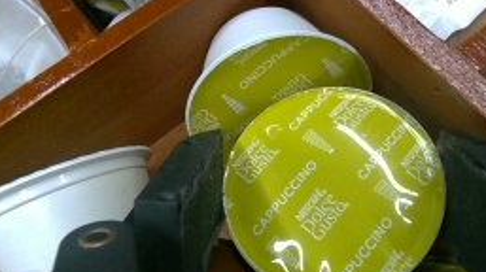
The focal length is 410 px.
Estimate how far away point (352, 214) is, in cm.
9.2
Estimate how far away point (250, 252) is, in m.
0.09
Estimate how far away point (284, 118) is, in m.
0.10
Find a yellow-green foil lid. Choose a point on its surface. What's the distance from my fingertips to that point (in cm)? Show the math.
Where the fingertips would meet: pixel (324, 155), depth ~ 11.2 cm
Yellow-green foil lid: pixel (335, 191), depth ~ 8.9 cm
Forward = object depth - fingertip depth = 8.9 - 11.2 = -2.3 cm
Right of the fingertips ~ 0.1 cm
Down from the fingertips ~ 0.6 cm
Distance = sqrt(forward**2 + right**2 + down**2) = sqrt((-2.3)**2 + 0.1**2 + 0.6**2) = 2.4 cm
